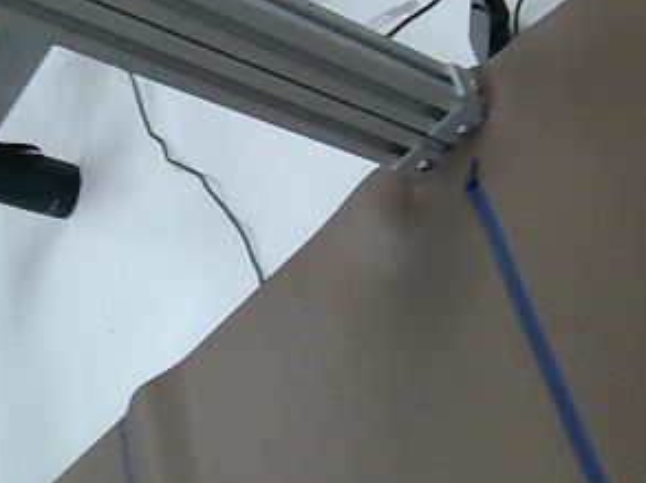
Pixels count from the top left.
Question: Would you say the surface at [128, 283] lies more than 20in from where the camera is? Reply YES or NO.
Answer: YES

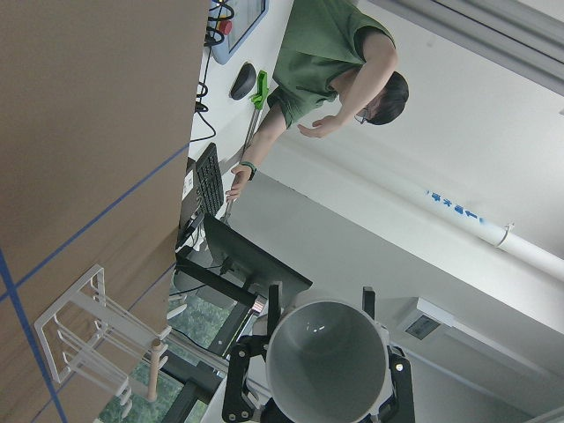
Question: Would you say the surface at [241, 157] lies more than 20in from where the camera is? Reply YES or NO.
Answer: YES

